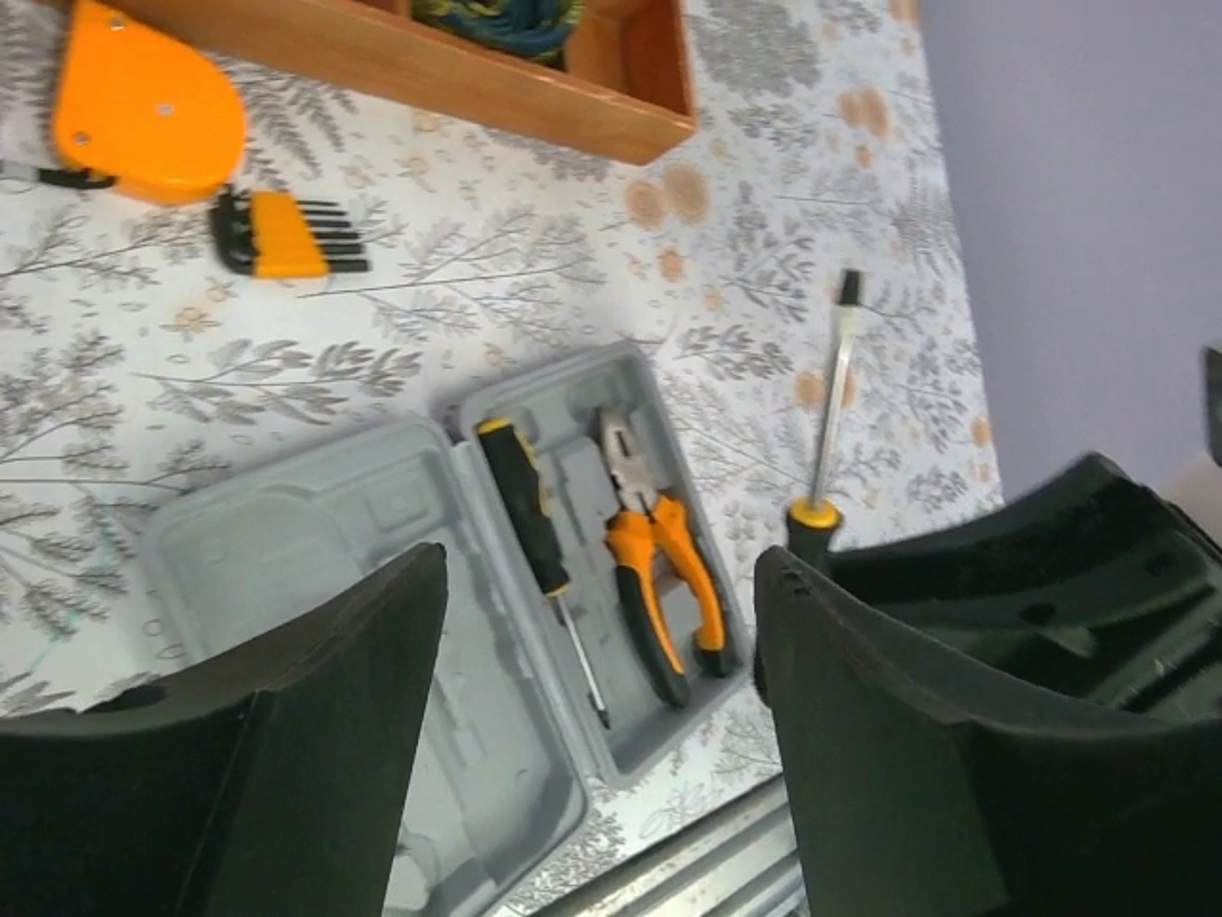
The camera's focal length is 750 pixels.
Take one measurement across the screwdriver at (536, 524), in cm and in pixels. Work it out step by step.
Actual size ≈ 15.3 cm
Edge pixels: (496, 419), (608, 713)
Size in the image = √((608 - 496)² + (713 - 419)²) = 315 px
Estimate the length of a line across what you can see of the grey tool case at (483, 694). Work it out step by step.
Actual size ≈ 19.9 cm
Edge pixels: (381, 426), (545, 856)
Size in the image = √((545 - 381)² + (856 - 426)²) = 460 px
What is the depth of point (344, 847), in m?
0.095
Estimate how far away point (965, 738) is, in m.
0.063
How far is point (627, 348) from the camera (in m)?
0.384
